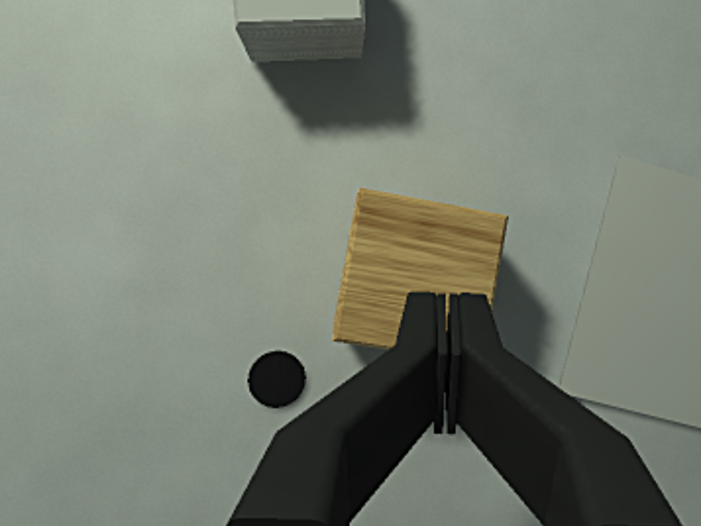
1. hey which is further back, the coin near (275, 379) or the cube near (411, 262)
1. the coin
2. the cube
1.
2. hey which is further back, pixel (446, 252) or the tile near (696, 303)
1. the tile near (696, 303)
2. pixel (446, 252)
1.
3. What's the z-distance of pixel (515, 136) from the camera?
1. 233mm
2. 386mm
1.
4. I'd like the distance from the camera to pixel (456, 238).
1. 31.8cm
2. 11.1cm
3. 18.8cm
3.
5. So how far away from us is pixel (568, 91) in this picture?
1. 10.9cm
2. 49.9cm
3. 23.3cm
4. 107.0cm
3.
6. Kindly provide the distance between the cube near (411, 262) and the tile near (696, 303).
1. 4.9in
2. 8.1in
1.
